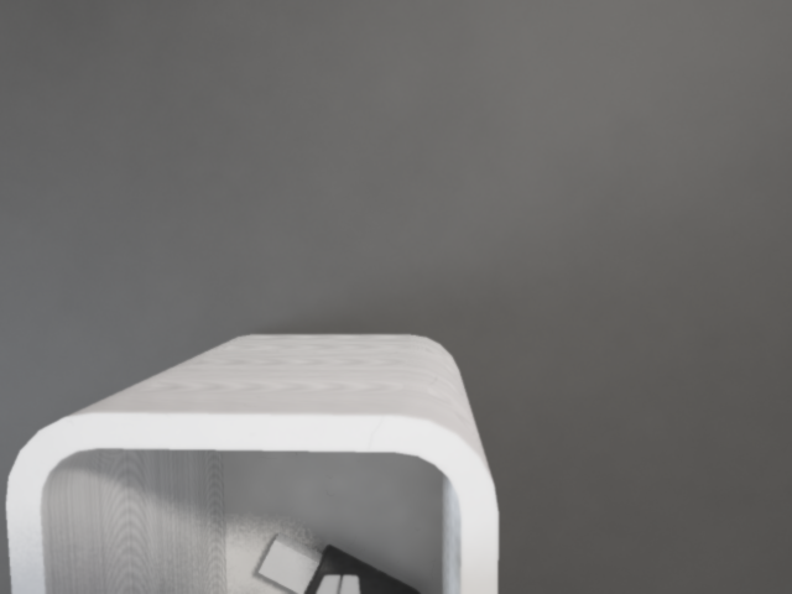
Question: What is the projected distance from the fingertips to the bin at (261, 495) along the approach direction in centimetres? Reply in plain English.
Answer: Estimated 8.2 centimeters.

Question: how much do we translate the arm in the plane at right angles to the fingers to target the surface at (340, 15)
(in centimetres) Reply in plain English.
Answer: Needs 0.9 centimeters left and 13.4 centimeters up to point at the surface at (340, 15).

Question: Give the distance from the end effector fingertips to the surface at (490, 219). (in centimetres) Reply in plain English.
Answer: I estimate 11.7 centimeters.

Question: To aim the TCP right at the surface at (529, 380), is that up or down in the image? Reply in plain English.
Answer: Up, in the camera frame.

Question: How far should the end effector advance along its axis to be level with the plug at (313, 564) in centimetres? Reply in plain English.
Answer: Looks like 6.9 centimeters.

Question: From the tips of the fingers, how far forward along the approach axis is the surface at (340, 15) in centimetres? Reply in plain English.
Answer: I'd say 9.0 centimeters.

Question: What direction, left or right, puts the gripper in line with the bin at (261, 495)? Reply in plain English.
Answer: Left, as far as I can tell.

